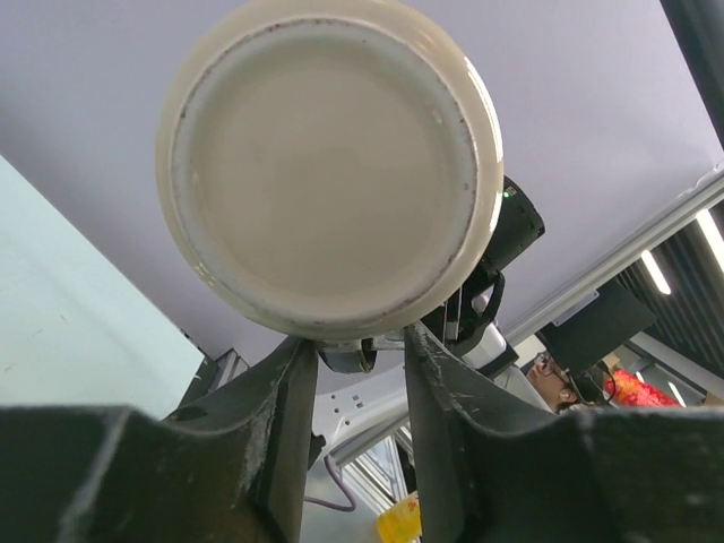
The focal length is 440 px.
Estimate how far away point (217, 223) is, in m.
0.102
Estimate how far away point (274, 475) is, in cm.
8.3
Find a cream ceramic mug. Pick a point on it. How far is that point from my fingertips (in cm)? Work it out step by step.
Where the fingertips would meet: pixel (360, 327), depth ≈ 14.9 cm
Cream ceramic mug: pixel (330, 152), depth ≈ 9.7 cm
Ahead = object depth - fingertip depth = 9.7 - 14.9 = -5.2 cm
Right of the fingertips ≈ -0.6 cm
Down from the fingertips ≈ -4.5 cm
Straight-line distance = sqrt(ahead^2 + right^2 + down^2) = sqrt((-5.2)^2 + (-0.6)^2 + (-4.5)^2) = 6.9 cm
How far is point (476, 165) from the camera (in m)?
0.095
